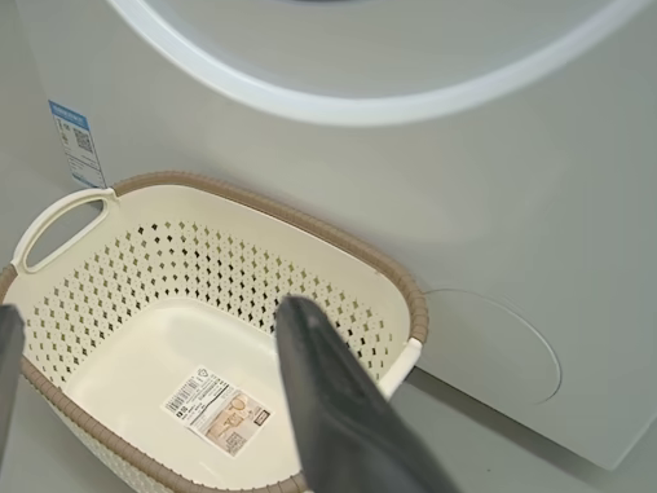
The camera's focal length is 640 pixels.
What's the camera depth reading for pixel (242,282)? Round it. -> 56 centimetres
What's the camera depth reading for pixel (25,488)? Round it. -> 46 centimetres
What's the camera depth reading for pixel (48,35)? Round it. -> 54 centimetres
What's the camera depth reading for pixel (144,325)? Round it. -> 57 centimetres
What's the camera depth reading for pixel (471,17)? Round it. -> 35 centimetres
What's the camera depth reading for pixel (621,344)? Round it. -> 41 centimetres
